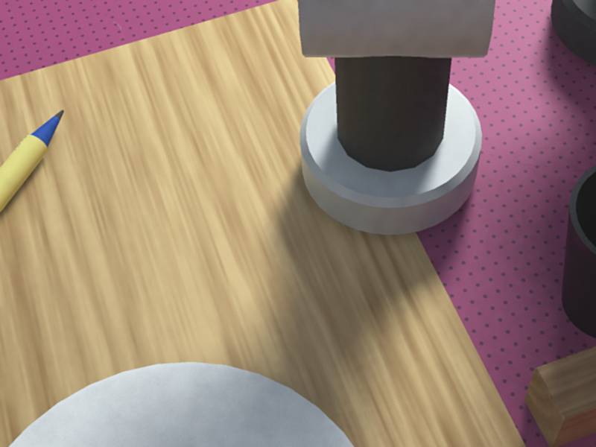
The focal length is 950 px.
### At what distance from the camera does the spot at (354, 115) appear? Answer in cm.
50.6 cm

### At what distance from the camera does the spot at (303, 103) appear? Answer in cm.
61.2 cm

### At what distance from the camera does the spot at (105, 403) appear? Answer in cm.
48.8 cm

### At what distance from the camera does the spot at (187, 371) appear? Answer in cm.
49.4 cm

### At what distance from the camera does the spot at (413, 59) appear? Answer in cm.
46.1 cm

